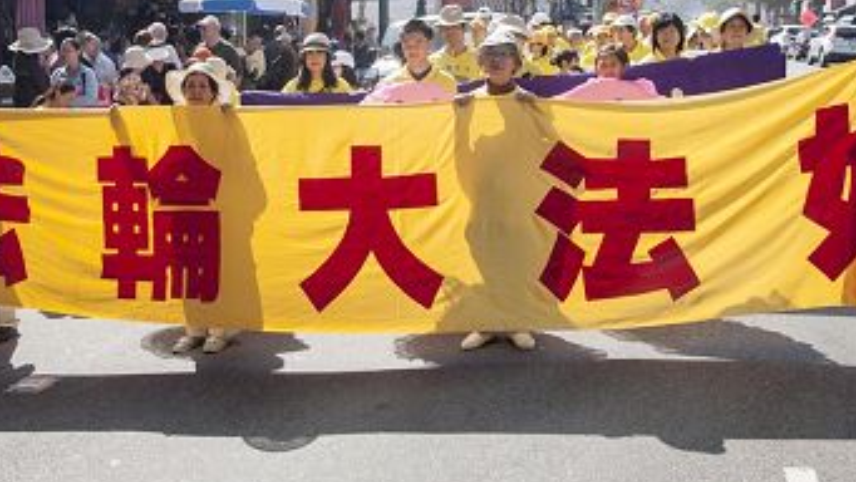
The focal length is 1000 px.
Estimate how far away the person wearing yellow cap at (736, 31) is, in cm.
811.7
